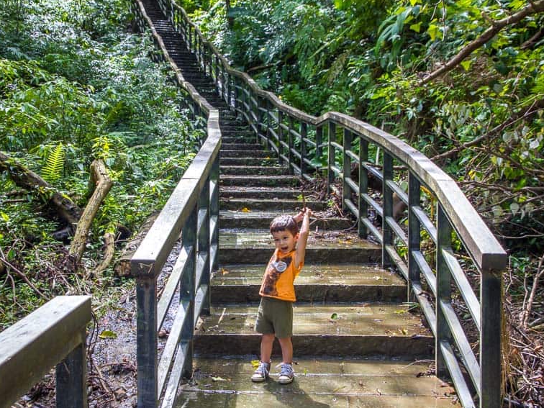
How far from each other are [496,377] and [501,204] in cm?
264

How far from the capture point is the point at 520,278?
192 inches

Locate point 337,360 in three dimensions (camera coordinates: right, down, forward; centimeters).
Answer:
(41, 99, 386)

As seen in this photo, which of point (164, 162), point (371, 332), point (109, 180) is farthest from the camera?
point (164, 162)

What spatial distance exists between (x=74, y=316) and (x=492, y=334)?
1.83m

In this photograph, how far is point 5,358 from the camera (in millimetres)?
1103

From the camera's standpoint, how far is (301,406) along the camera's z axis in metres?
3.24

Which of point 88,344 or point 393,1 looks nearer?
point 88,344

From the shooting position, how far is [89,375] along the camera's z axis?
10.8 feet

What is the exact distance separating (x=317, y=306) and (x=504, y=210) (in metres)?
1.73

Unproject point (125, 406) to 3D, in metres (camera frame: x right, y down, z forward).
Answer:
(-0.78, 1.07, 3.24)

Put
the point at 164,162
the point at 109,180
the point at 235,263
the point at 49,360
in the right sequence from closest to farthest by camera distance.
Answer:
the point at 49,360 → the point at 235,263 → the point at 109,180 → the point at 164,162

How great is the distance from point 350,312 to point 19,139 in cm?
507

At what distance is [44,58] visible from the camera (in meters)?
12.0

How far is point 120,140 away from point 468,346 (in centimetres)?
617

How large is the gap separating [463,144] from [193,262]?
2.44 meters

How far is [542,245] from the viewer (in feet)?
18.0

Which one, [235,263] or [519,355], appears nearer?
[519,355]

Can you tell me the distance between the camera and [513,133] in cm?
433

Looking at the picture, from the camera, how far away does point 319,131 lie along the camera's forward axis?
24.5 feet

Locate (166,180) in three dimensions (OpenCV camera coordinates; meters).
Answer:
(-1.20, -0.26, 6.92)

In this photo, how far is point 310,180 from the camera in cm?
768

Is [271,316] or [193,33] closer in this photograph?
[271,316]
